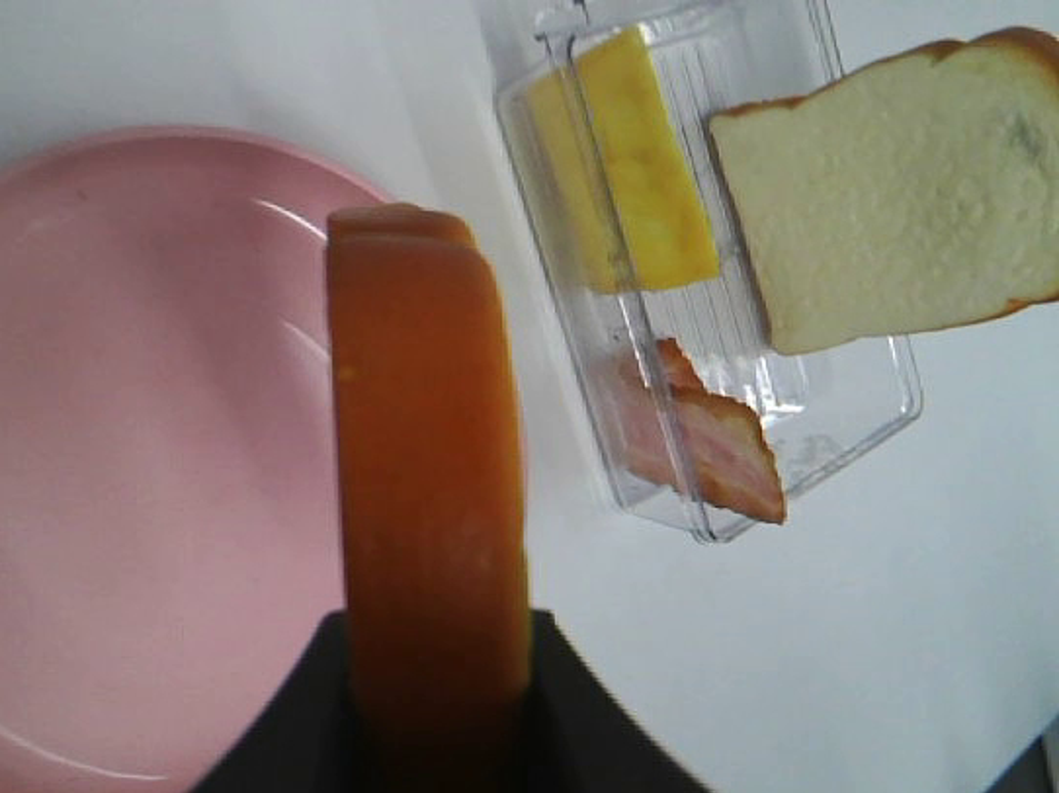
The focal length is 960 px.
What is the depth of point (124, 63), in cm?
29.5
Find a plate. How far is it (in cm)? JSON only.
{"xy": [75, 516], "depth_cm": 28.0}
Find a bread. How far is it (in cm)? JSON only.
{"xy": [895, 190], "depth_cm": 35.9}
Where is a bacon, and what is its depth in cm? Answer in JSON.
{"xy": [735, 463], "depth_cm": 31.5}
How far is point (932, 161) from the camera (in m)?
0.34
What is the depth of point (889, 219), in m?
0.36
